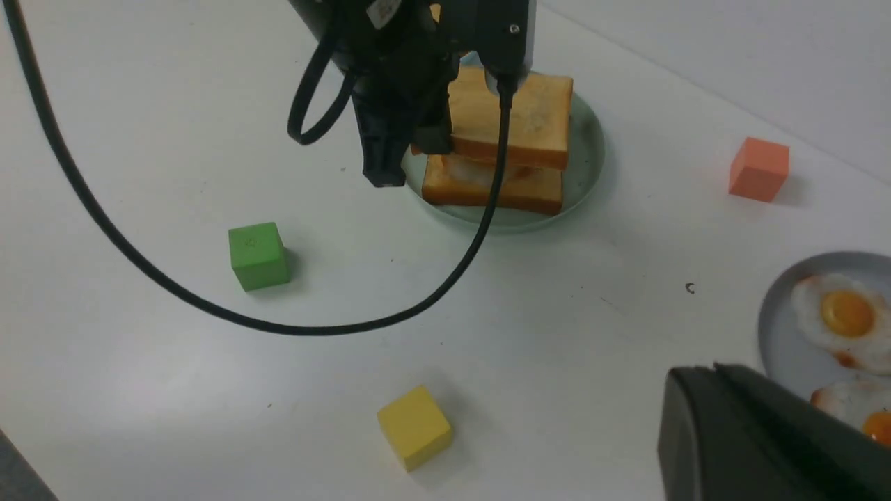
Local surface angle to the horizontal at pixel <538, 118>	1°
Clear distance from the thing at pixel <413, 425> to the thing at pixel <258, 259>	13.6 cm
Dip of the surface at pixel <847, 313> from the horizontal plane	5°
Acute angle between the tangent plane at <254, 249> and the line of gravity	88°
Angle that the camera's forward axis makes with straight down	33°
